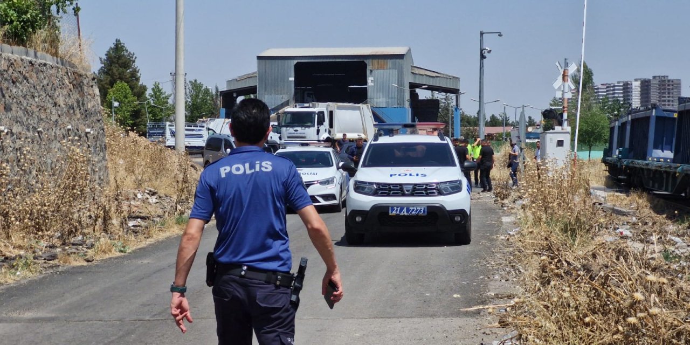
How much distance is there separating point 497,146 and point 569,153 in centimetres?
5683

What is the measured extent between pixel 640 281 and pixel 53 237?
9.25 m

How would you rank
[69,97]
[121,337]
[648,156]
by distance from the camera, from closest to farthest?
[121,337], [69,97], [648,156]

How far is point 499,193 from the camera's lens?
20.1m

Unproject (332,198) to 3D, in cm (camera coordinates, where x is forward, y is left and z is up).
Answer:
(1786, 28, -61)

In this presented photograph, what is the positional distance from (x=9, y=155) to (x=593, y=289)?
10.4 metres

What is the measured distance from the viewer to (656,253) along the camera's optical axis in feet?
20.4

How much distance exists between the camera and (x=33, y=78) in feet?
47.4

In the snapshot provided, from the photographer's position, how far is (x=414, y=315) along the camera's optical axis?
23.3 feet

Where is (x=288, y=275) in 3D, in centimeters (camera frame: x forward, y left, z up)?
(395, 29, -53)

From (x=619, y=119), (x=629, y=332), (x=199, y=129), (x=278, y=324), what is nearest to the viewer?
(x=278, y=324)

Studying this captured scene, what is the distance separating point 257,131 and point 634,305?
2603 millimetres

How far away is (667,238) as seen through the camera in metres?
10.6

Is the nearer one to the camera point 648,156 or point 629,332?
point 629,332

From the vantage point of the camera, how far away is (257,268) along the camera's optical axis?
153 inches

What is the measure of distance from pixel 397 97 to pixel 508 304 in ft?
181

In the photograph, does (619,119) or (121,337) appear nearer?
(121,337)

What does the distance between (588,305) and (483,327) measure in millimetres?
1378

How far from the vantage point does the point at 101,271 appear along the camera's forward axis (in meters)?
9.82

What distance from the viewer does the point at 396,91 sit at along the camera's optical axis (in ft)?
203

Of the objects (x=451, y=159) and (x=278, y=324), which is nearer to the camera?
(x=278, y=324)

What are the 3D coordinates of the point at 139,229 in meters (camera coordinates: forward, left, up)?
(13.69, 3.70, -1.02)

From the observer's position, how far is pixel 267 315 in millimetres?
3838
